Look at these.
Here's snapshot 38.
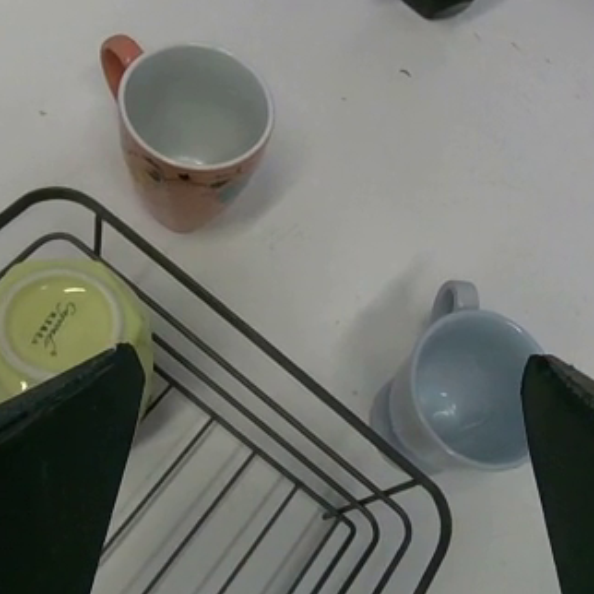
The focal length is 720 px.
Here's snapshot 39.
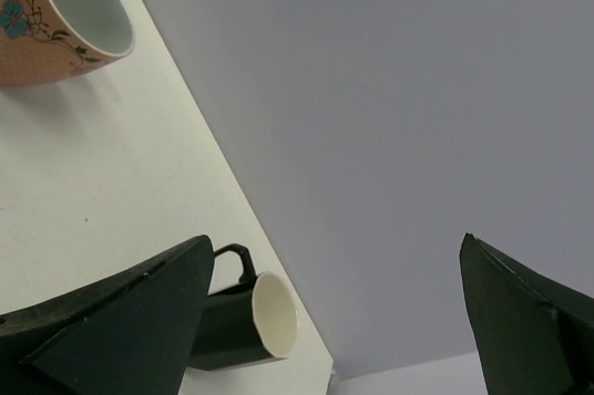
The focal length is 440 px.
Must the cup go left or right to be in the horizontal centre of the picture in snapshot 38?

right

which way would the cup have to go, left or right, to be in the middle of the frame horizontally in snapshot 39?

right

